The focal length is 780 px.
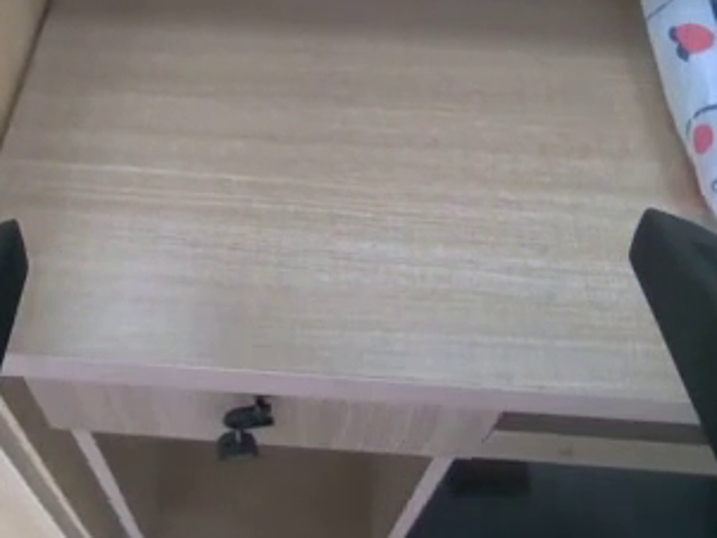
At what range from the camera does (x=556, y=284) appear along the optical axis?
1.520 feet

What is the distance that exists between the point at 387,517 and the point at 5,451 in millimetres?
409

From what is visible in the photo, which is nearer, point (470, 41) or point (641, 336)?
point (641, 336)

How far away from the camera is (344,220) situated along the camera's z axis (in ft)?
1.53

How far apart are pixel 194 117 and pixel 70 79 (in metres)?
0.09

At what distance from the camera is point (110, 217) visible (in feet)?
1.46

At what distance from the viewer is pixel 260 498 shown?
3.174 ft

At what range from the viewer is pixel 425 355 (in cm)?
42.4

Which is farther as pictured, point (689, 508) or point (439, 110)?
point (689, 508)

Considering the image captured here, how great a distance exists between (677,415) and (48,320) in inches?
13.55

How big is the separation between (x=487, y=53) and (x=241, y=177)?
20.9cm

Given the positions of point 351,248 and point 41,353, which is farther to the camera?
point 351,248

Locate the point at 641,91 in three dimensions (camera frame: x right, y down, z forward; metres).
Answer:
(0.191, -0.122, 0.565)

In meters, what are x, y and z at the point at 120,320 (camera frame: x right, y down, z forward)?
(-0.130, 0.028, 0.410)

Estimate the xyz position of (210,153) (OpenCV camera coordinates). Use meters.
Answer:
(-0.094, -0.073, 0.483)

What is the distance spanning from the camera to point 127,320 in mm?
411

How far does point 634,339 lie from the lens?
0.45 meters

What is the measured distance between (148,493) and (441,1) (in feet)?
2.04

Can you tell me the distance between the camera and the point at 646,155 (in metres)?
0.53

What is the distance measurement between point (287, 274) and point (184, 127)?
129mm

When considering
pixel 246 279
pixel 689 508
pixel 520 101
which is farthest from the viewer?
pixel 689 508

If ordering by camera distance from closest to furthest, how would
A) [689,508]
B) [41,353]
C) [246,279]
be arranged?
[41,353] < [246,279] < [689,508]

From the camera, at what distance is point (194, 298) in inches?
16.69
